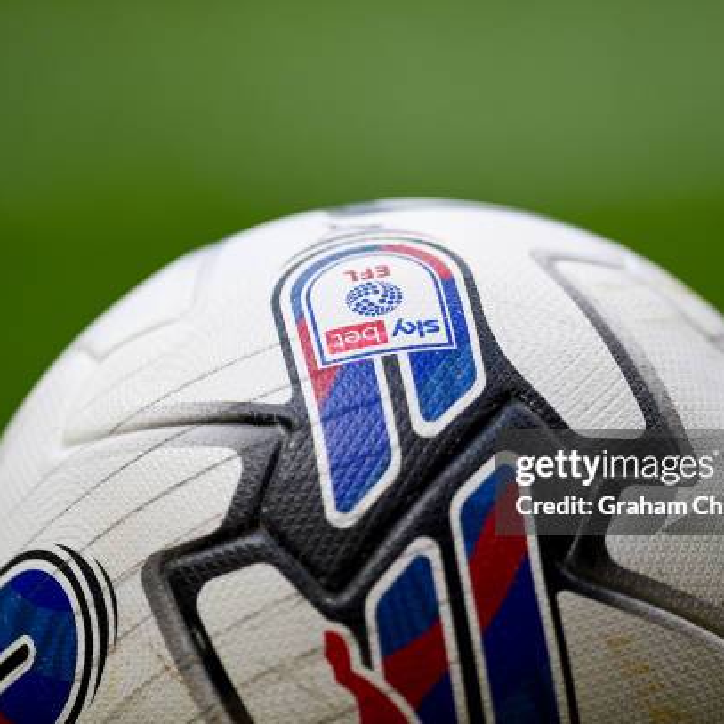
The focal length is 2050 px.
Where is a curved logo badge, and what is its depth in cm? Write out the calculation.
Location: (365, 338)
Edge pixels: (351, 523), (397, 235)
Size in pixels = √((397 - 351)² + (523 - 235)²) = 292 px
True size ≈ 6.6 cm
Depth = focal length · true size / size in pixels = 2050 · 6.6 / 292 = 46.3 cm
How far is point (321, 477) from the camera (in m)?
0.449
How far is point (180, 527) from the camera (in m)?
0.454
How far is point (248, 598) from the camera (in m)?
0.445
